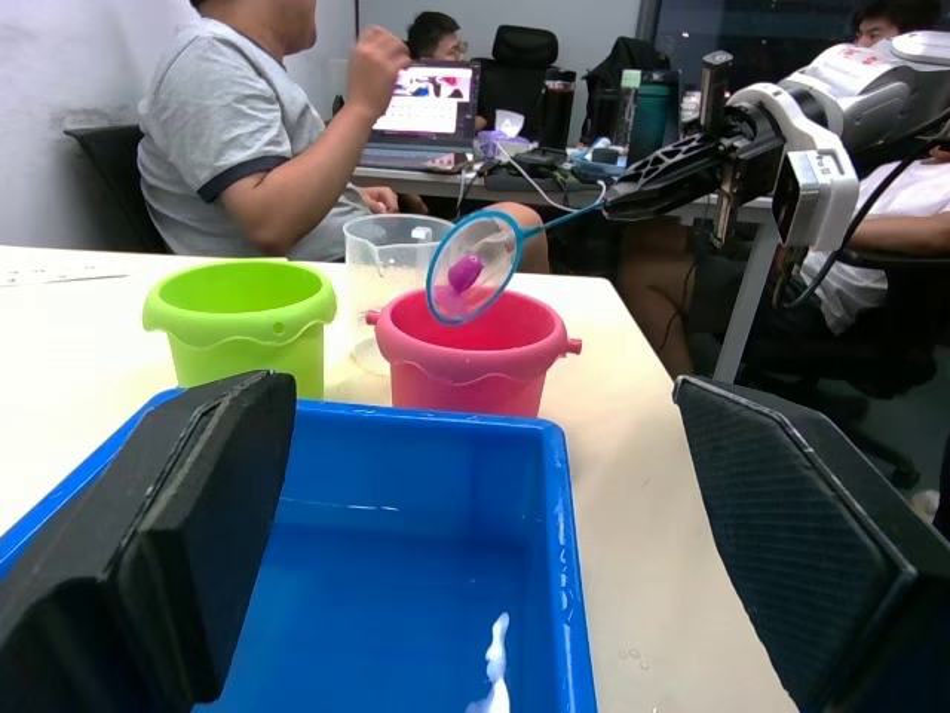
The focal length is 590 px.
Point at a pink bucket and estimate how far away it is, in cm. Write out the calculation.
Location: (486, 364)
Edges: (378, 344), (562, 357)
Apparent span = sqrt((562 - 378)^2 + (357 - 344)^2) = 184 px
Physical span: about 11.2 cm
Distance from the camera = focal length * physical span / apparent span = 590 * 11.2 / 184 = 35.9 cm
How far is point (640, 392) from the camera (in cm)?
47.3
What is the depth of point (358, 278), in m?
0.486
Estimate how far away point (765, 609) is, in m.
0.073
